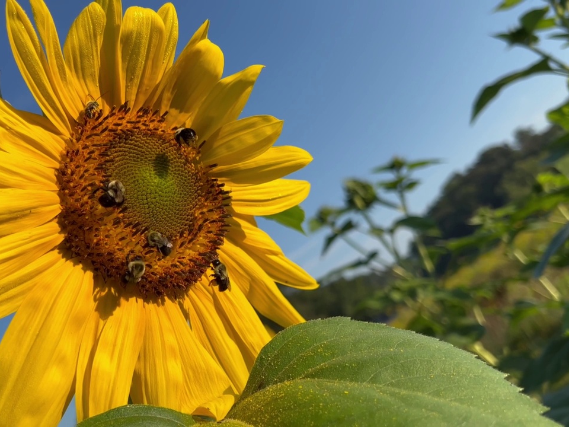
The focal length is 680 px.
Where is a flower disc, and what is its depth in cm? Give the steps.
Position in the image: (144, 201)
Edge pixels: (82, 115), (194, 281)
Size in pixels = √((194 - 82)² + (281 - 115)²) = 200 px
True size ≈ 10.6 cm
Distance from the camera = focal length × true size / size in pixels = 680 × 10.6 / 200 = 36.0 cm
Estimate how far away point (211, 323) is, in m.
0.353
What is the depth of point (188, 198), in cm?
37.7
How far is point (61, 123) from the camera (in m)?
0.335
